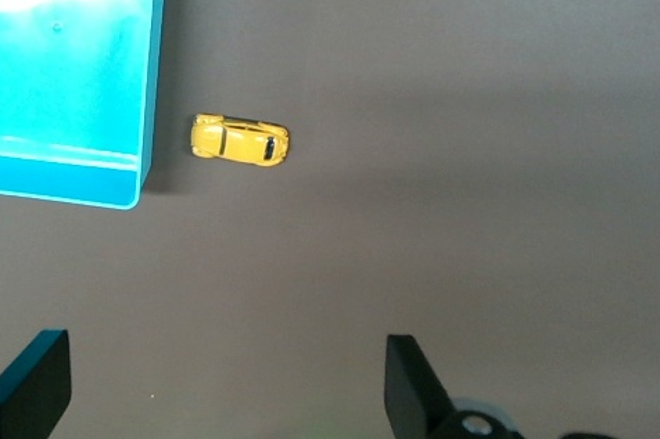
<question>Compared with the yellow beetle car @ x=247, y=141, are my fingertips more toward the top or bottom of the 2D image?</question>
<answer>bottom</answer>
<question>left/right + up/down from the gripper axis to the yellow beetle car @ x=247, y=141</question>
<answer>left: 0.2in, up: 1.9in</answer>
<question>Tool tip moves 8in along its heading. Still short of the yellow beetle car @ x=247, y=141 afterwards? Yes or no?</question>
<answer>yes</answer>
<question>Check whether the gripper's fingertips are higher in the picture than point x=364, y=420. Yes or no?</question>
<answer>yes</answer>
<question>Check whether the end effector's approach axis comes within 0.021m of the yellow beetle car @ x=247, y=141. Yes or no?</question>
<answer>no</answer>
